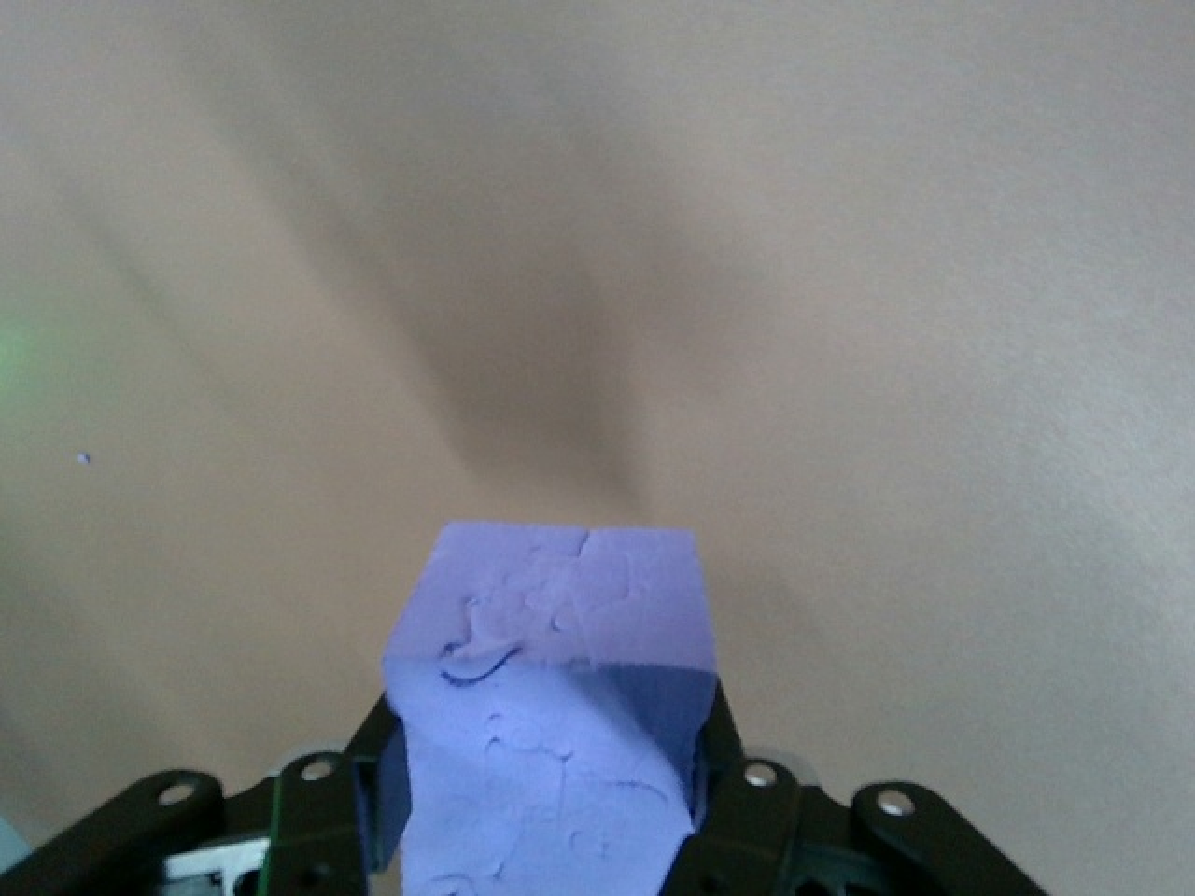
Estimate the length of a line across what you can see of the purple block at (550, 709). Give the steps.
Actual size ≈ 5.8 cm
Edges: (394, 709), (708, 709)
Size in the image = 708 - 394 = 314 px
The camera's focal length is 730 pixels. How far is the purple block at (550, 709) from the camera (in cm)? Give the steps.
Distance = focal length · actual size / size in the image = 730 · 5.8 / 314 = 13.5 cm
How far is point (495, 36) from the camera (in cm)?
21.8
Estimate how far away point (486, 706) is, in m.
0.131
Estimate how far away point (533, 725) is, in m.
0.131
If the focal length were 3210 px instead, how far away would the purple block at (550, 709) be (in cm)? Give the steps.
Distance = focal length · actual size / size in the image = 3210 · 5.8 / 314 = 59.3 cm
